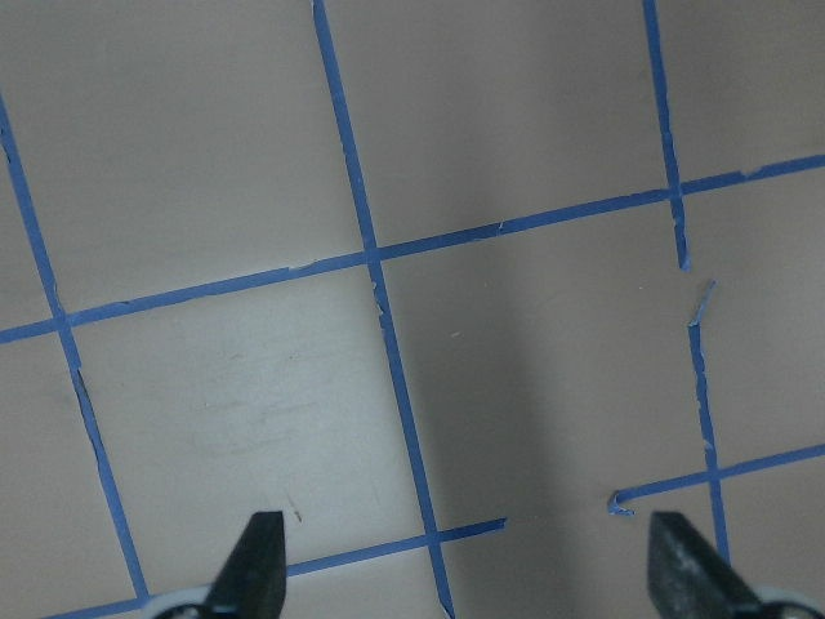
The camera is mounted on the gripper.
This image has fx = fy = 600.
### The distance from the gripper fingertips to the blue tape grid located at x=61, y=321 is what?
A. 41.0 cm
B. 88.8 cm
A

